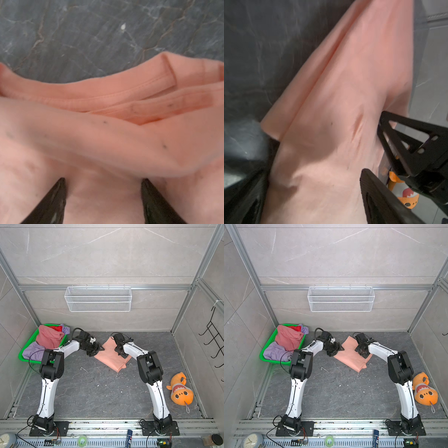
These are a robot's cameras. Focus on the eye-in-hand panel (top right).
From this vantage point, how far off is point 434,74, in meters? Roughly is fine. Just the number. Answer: 0.59
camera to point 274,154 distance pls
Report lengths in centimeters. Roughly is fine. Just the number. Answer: 9
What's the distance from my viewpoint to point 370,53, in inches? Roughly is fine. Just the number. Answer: 5
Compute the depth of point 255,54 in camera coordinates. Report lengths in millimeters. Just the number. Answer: 67
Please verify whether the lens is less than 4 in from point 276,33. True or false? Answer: true
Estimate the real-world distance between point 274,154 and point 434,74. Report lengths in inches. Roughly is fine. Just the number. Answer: 27
